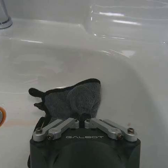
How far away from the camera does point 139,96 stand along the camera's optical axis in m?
0.210

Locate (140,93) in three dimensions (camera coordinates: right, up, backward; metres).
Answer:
(0.085, -0.014, -0.211)

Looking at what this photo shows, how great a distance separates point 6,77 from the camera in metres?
0.288

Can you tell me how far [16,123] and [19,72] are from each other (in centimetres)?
10.9

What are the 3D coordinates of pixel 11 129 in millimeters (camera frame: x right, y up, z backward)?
(-147, -93, -266)

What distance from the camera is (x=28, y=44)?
25.7cm

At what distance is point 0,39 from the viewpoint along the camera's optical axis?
0.251 meters

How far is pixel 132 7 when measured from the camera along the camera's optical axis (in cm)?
29.9

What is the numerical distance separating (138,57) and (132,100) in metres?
0.092

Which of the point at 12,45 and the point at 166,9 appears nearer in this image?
the point at 12,45

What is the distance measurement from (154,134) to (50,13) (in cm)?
30.8

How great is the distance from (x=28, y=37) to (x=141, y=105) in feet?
0.775

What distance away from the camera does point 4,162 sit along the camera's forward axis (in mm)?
229

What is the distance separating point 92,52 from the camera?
26.0 cm

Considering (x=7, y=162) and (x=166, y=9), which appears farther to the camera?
(x=166, y=9)

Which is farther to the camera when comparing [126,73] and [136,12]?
[136,12]

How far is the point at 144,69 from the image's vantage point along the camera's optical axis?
0.240 meters

